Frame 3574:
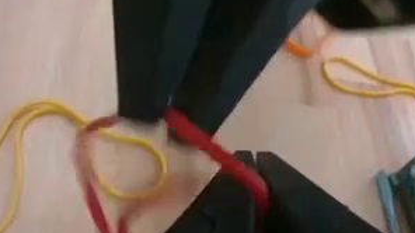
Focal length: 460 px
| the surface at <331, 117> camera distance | 28.2 cm |
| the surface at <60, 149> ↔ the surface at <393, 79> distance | 22.6 cm |
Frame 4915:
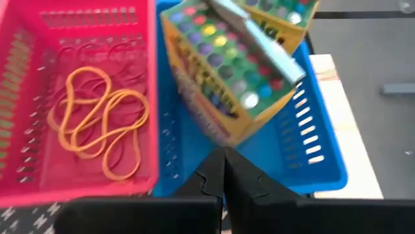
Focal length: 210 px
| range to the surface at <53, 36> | 18.4 cm |
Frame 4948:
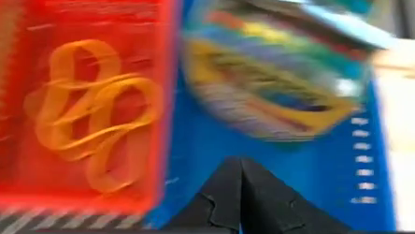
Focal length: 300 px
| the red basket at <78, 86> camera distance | 20.5 cm |
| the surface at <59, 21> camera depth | 22.0 cm |
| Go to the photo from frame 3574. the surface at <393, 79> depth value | 31.5 cm |
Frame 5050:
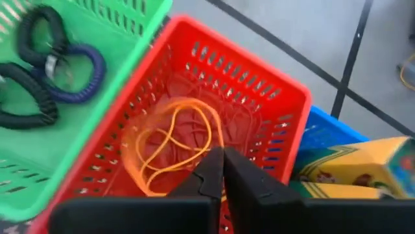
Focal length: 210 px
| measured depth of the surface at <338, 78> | 157.3 cm |
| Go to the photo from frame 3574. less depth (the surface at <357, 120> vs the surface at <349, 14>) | The surface at <349, 14> |
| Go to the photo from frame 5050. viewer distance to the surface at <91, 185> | 12.9 cm |
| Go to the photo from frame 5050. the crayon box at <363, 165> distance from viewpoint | 11.3 cm |
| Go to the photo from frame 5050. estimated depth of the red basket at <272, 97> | 16.9 cm |
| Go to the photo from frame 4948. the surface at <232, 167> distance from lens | 9.4 cm |
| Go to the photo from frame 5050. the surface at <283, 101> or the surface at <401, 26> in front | The surface at <283, 101> |
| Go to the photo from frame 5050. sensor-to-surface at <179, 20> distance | 13.7 cm |
